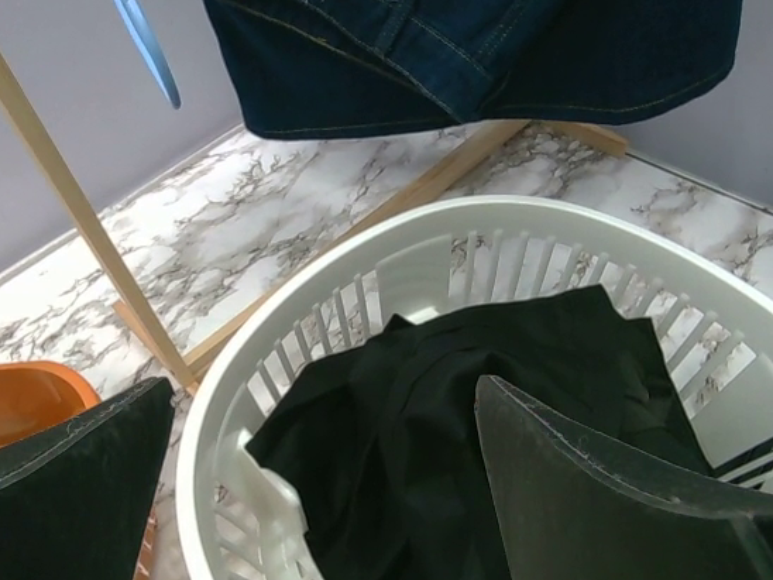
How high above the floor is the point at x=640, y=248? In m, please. approximately 0.151 meters
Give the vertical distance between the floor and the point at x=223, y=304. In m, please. approximately 0.000 meters
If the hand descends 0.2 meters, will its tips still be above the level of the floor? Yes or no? yes
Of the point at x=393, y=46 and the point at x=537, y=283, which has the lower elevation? the point at x=537, y=283
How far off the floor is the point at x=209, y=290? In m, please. approximately 0.000 meters
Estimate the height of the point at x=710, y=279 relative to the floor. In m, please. approximately 0.154 meters
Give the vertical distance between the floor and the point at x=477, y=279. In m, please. approximately 0.076 meters
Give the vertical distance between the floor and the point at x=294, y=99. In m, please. approximately 0.157 meters
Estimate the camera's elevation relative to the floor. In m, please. approximately 0.476 meters
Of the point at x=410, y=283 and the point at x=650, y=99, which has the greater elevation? the point at x=650, y=99
